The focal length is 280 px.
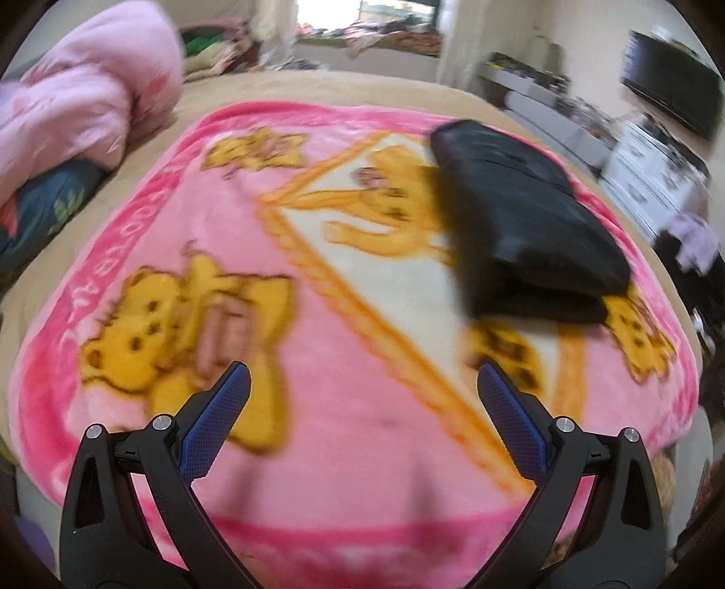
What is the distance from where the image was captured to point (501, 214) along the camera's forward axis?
222 millimetres

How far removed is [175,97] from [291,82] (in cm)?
62.9

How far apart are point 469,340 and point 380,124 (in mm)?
559

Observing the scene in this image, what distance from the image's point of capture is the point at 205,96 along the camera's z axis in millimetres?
839

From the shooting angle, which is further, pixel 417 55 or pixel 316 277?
pixel 417 55

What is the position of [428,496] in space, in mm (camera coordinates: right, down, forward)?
(43, 133, 139)

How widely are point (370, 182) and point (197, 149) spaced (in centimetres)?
36.2

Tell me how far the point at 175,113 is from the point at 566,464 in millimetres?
1187

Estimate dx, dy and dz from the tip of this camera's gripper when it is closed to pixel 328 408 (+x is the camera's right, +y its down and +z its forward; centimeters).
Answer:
(-2.2, 4.6, 4.3)

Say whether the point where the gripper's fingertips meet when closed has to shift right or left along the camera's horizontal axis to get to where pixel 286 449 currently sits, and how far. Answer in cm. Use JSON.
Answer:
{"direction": "left", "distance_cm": 4.8}

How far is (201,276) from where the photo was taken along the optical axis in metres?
0.233

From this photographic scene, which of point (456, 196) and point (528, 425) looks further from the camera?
point (456, 196)

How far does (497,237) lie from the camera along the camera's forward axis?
0.211 metres

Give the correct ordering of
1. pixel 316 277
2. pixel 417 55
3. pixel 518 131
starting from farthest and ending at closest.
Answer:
pixel 417 55 → pixel 518 131 → pixel 316 277

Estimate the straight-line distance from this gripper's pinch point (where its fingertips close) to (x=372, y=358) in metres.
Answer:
0.076

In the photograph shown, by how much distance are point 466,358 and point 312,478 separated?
149mm

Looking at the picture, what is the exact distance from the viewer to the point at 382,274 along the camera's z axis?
26.6 centimetres

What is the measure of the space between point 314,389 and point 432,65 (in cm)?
303.2

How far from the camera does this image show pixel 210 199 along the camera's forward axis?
32.5cm

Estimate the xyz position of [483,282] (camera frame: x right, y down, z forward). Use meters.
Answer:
(0.106, -0.006, 0.228)

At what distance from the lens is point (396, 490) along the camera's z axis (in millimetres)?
141

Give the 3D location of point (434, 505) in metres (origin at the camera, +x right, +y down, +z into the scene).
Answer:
(0.047, 0.139, 0.135)

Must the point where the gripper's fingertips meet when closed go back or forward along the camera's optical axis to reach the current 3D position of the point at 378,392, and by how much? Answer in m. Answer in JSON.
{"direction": "forward", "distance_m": 0.055}

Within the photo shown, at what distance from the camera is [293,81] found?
3.267 ft

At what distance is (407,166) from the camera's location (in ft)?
1.423

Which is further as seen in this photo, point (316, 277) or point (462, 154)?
point (462, 154)

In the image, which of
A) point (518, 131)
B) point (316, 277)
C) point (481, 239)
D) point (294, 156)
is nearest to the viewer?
point (481, 239)
